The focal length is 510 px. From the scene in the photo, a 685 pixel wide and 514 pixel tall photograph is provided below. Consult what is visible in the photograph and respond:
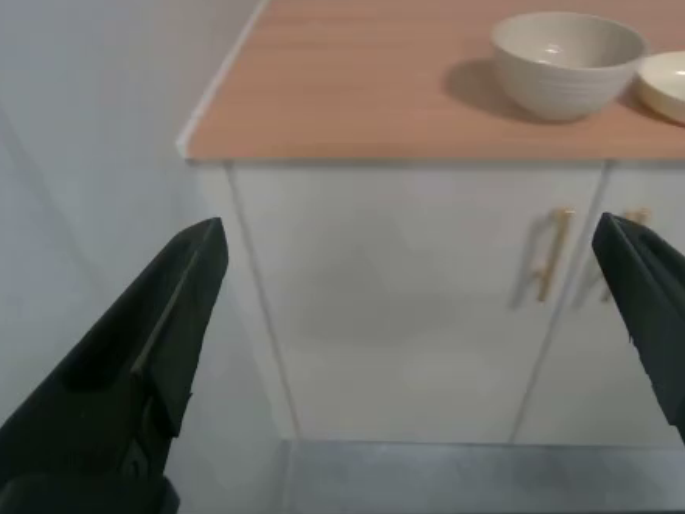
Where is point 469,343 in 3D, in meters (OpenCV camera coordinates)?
(0.162, 0.110, 0.633)

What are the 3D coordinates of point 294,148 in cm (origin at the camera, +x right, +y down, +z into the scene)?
(-4.3, -9.9, 46.4)

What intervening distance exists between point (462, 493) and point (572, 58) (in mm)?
777

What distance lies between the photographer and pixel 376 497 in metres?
0.947

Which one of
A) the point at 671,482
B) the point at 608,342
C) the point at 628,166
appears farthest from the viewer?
the point at 671,482

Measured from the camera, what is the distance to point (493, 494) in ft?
3.055

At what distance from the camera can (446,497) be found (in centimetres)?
93.8

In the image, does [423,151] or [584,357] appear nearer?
[423,151]

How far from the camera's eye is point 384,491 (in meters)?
0.952

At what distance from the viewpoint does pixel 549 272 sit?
0.530m

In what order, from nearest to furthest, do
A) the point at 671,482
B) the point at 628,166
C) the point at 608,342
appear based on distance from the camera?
the point at 628,166, the point at 608,342, the point at 671,482

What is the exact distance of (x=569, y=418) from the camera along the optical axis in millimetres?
740

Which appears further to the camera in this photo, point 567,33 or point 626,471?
point 626,471

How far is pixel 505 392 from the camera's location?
2.309 ft

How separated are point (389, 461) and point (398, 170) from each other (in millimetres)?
715

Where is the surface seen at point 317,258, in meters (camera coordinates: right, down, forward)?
(-0.025, 0.002, 0.547)

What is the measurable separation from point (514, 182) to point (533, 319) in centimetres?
20.7

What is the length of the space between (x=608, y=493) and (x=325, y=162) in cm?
84.8

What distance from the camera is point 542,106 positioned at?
45.0 cm

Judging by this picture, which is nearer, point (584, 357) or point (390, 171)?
point (390, 171)

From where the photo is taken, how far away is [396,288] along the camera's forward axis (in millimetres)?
571

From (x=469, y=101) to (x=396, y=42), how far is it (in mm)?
170

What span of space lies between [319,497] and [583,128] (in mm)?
809
